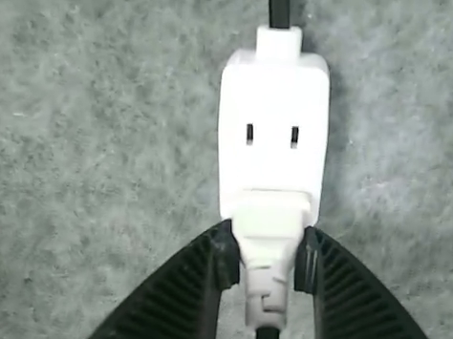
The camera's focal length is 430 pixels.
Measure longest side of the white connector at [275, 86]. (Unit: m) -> 0.078 m
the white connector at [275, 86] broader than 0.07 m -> Nope
